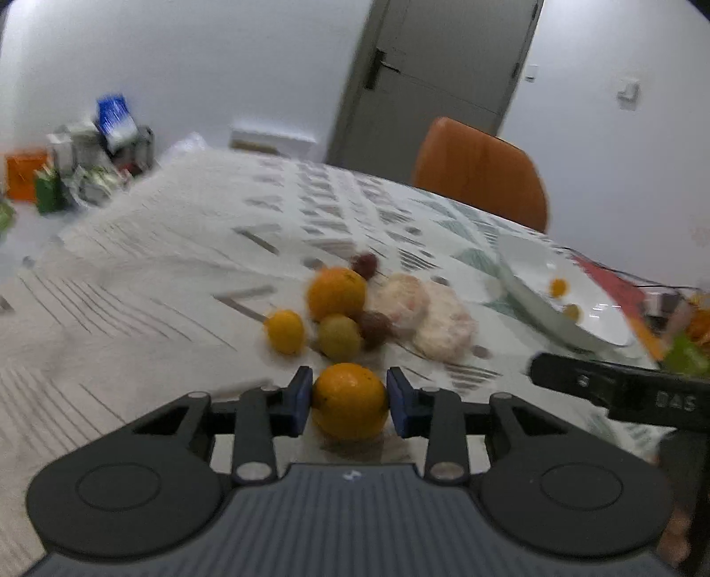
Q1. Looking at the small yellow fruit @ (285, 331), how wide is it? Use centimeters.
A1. I'd put it at 2cm.

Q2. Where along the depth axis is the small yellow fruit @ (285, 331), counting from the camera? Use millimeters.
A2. The camera is 186mm from the small yellow fruit @ (285, 331).

